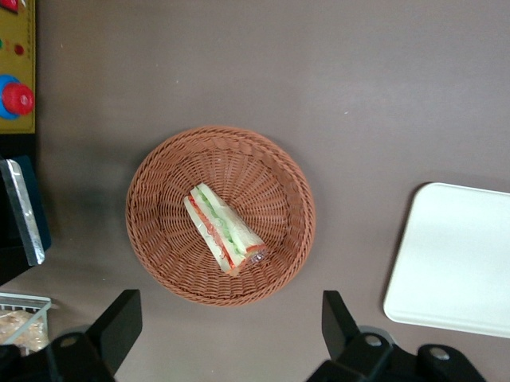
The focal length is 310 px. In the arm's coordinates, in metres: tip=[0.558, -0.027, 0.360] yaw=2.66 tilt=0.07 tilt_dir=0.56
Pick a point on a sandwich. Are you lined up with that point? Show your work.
Sandwich: pixel (223, 229)
Going straight down, the gripper lands at: (255, 180)
Offset right in the image ≈ -0.043 m
Offset up in the image ≈ -0.056 m
Image right, in the arm's axes = (cos(yaw), sin(yaw)) = (cos(2.66), sin(2.66)) = (-0.886, 0.463)
Image up, in the arm's axes = (-sin(yaw), cos(yaw)) = (-0.463, -0.886)
Move = offset right * image right + offset up * image up = -0.043 * (-0.886, 0.463) + (-0.056) * (-0.463, -0.886) = (0.064, 0.030) m
Goal = tip + move = (0.558, -0.027) + (0.064, 0.030) = (0.622, 0.003) m
Length of the move = sqrt(0.064^2 + 0.030^2) = 0.071 m
Lined up (within 0.02 m)? 0.071 >= 0.02, so no
